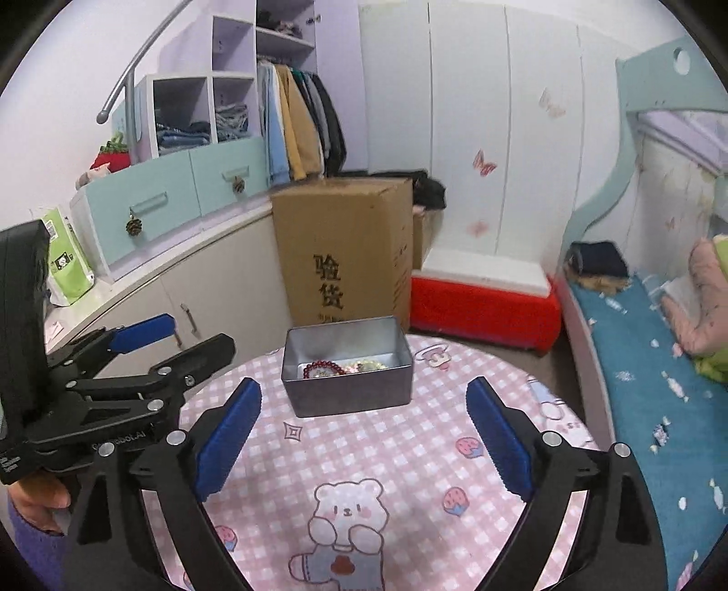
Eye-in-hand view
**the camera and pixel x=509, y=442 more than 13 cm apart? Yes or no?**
no

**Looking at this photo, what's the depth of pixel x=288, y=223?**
96.3 cm

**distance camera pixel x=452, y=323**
134.8 cm

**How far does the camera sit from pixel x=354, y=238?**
89.2 cm

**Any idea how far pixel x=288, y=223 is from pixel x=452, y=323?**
89.4 cm

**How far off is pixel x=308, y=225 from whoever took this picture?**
93.3 cm

